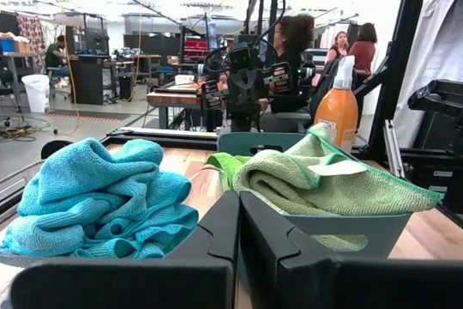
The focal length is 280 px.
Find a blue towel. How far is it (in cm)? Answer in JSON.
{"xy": [102, 209], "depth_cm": 26.2}
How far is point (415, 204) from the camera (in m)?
0.24
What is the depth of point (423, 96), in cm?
73.5
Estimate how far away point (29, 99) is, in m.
4.61
